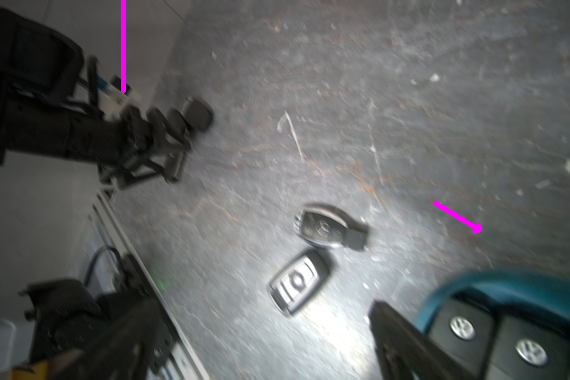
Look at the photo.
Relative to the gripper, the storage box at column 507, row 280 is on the right.
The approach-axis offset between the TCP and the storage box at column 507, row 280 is 2.2 centimeters.
